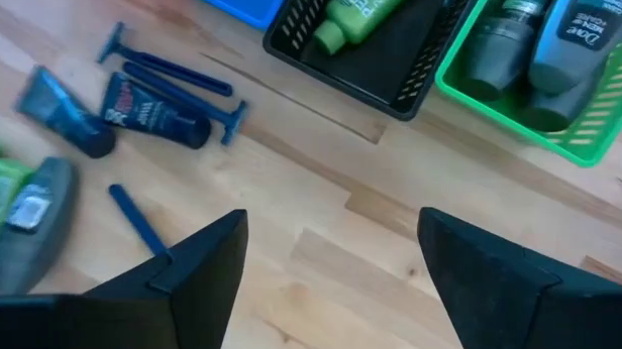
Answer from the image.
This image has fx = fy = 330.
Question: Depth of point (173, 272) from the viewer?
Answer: 6.5 centimeters

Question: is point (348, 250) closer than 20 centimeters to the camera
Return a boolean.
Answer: false

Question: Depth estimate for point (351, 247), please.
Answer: 27.5 centimeters

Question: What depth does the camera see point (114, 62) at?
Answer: 28.6 centimeters

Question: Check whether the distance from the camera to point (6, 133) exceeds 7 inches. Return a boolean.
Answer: true

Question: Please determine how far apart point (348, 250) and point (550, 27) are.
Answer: 20.5 centimeters

